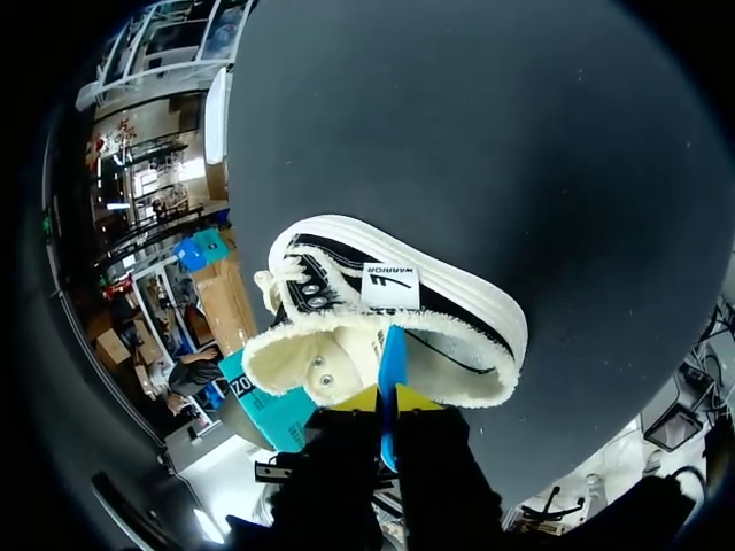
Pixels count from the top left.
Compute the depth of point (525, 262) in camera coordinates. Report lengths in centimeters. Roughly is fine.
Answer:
Point (525, 262) sits about 13 cm away.
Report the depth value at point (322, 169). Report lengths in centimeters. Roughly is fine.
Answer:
21 cm, roughly.
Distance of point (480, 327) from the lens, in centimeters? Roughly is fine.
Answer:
Approximately 13 cm.
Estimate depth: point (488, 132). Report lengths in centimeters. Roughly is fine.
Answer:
It's roughly 11 cm from the lens.
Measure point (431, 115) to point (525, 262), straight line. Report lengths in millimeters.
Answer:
It comes to 116 mm.
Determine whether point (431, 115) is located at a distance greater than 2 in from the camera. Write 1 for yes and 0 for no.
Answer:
1
